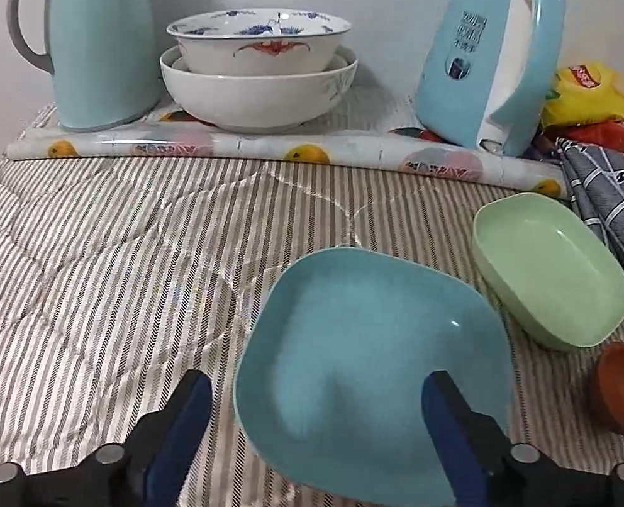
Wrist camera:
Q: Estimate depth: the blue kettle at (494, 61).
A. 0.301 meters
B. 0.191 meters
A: A. 0.301 meters
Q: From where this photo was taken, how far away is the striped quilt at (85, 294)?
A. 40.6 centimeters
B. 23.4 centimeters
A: B. 23.4 centimeters
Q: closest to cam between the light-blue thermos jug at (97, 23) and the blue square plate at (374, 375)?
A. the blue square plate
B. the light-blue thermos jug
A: A. the blue square plate
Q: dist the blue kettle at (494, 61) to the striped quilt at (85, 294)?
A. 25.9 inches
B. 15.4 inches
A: B. 15.4 inches
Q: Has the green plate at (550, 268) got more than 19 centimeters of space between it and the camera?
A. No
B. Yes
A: B. Yes
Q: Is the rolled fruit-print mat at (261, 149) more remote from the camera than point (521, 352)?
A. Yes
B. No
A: A. Yes
